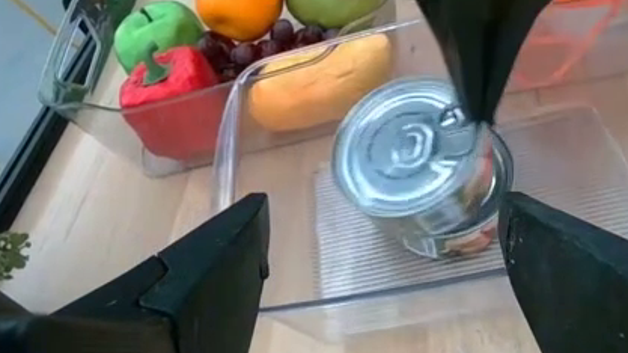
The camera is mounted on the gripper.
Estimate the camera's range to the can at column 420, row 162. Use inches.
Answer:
Around 10.2 in.
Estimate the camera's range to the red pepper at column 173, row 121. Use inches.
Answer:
Around 13.7 in.
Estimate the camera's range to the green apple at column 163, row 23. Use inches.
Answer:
Around 15.3 in.
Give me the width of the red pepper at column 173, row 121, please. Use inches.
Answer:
Around 3.1 in.
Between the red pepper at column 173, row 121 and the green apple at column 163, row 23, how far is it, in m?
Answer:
Around 0.091 m.
